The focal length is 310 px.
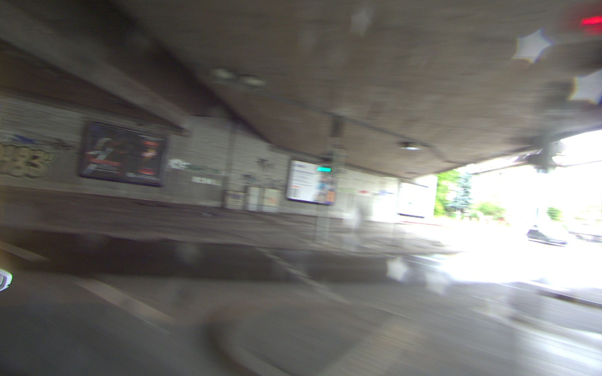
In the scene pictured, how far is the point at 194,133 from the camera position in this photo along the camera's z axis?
704 inches

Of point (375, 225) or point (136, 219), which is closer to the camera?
point (136, 219)

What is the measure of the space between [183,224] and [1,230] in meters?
4.31

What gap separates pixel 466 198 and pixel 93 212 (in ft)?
214

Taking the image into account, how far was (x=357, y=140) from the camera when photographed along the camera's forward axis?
14363mm

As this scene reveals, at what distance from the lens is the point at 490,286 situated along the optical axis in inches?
272

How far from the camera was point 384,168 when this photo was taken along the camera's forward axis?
22656 millimetres

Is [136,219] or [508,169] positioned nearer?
[136,219]

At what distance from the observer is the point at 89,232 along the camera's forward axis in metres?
7.50

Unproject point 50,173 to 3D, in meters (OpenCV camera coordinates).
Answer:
(-12.07, -1.08, 14.83)

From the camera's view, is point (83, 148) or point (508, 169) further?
point (508, 169)

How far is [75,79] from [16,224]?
568 centimetres

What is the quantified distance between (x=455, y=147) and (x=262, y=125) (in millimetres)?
8455

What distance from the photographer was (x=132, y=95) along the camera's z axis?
42.4ft

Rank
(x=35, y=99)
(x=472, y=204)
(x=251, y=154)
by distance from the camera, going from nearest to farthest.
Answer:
(x=35, y=99) → (x=251, y=154) → (x=472, y=204)

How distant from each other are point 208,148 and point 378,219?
14.3 metres

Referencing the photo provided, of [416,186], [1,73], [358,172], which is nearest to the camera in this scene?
[1,73]

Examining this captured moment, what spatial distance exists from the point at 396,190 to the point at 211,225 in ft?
61.7

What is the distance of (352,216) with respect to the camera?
23.7m

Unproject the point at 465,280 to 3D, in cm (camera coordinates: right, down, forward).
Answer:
(385, 192, 729)

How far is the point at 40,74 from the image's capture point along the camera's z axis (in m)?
10.6

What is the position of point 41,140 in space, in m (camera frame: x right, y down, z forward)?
(-12.30, -2.53, 14.58)

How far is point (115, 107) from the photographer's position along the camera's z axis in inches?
557
